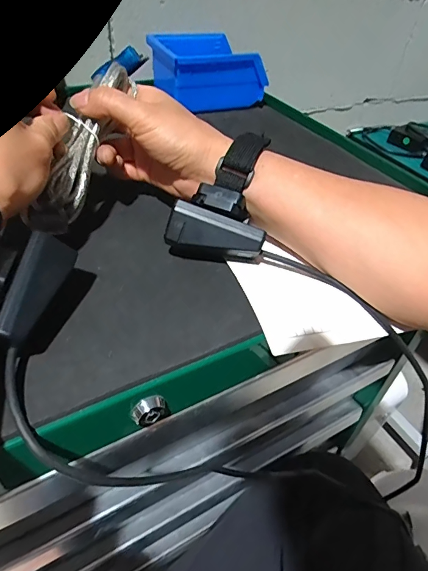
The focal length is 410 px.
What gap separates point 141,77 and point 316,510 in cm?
59.1

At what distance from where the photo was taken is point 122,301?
0.278m

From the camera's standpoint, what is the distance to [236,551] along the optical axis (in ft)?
1.352

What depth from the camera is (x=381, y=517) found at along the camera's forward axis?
15.74 inches

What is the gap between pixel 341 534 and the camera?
0.391 m

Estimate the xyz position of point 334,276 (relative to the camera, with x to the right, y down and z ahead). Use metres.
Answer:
(0.088, -0.007, 0.296)

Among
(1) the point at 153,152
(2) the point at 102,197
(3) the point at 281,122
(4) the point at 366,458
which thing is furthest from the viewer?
(4) the point at 366,458

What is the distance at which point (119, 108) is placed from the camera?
29.5 cm

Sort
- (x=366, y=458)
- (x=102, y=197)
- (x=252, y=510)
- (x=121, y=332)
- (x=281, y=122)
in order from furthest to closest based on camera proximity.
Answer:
(x=366, y=458)
(x=281, y=122)
(x=252, y=510)
(x=102, y=197)
(x=121, y=332)

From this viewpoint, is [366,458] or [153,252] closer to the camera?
[153,252]

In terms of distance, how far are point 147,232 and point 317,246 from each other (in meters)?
0.142

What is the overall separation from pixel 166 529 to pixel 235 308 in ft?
0.912

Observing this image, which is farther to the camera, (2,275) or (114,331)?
(114,331)

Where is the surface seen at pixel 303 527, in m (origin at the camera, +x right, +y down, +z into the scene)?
(0.087, 0.235, 0.395)

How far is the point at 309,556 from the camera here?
0.386 m

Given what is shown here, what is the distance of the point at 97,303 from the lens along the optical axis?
275 millimetres

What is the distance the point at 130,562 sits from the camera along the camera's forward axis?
471 mm

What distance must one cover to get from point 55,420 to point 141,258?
5.53 inches

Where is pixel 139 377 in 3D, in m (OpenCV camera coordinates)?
(-0.042, 0.052, 0.230)

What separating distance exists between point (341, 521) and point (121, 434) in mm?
267

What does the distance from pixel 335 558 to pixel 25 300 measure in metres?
0.368

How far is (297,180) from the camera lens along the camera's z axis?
29.1 centimetres

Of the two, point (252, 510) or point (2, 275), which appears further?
point (252, 510)
